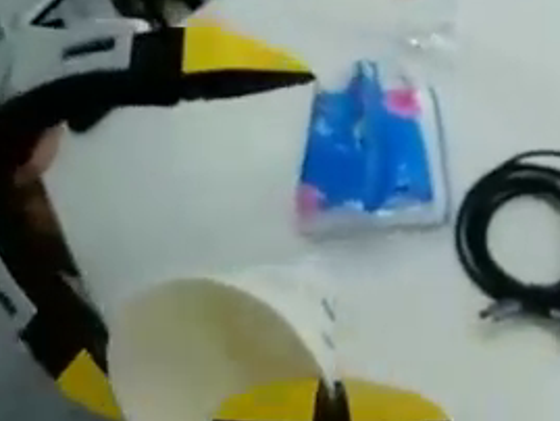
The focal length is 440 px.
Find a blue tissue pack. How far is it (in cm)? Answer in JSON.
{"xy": [373, 163], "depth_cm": 29.3}
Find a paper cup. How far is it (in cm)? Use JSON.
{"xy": [198, 340], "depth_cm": 11.9}
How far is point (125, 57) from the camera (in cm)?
14.0
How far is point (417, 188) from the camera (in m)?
0.29
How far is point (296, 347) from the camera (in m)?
0.12
